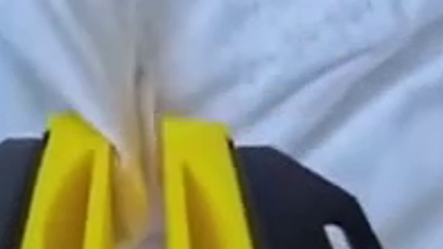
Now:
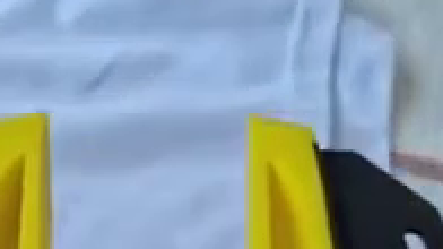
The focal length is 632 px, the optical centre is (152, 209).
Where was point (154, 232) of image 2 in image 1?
out of view
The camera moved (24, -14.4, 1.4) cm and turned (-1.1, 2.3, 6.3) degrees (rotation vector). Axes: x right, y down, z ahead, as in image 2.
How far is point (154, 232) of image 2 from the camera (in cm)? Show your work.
In image 1: out of view, so can't triangulate
Depth by eye ≈ 25.0 cm
